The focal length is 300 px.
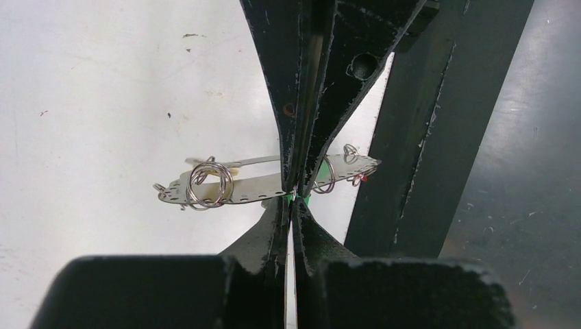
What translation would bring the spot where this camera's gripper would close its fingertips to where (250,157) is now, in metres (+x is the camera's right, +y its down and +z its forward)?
(-0.053, -0.030, 0.222)

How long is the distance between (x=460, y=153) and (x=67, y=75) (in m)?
0.487

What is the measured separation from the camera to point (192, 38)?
34.0 centimetres

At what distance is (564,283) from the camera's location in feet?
1.292

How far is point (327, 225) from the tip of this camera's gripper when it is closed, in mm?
250

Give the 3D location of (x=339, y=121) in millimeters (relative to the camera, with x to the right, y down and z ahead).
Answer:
(16, -16, 108)

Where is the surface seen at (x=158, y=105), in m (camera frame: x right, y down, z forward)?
(-0.166, -0.074, 0.361)

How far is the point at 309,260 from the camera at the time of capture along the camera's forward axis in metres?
0.073

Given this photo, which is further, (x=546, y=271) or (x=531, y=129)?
(x=546, y=271)

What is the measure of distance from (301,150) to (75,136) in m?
0.381

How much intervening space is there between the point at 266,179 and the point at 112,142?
0.304 meters

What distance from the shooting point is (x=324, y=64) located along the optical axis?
9.3cm

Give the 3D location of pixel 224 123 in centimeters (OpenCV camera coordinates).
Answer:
(-8.5, -5.3, 36.2)

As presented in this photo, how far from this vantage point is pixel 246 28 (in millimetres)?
335

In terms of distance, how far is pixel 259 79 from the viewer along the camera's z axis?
0.347 metres

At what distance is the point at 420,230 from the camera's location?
384mm

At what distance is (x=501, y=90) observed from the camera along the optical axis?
0.339 meters

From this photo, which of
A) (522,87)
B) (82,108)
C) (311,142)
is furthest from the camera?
(82,108)

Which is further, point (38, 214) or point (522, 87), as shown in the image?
point (38, 214)

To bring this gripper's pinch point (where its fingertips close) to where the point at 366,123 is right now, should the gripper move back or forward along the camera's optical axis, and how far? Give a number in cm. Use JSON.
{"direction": "forward", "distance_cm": 20.6}

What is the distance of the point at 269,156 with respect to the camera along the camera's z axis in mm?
367

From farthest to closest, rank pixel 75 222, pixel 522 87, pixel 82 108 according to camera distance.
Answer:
pixel 75 222 → pixel 82 108 → pixel 522 87

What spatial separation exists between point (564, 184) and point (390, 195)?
213mm

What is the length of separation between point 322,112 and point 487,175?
0.345 meters

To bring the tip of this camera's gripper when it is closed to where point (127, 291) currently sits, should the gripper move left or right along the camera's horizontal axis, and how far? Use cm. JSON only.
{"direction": "left", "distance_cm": 1.6}

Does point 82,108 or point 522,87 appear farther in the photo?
point 82,108

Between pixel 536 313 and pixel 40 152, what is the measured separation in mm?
703
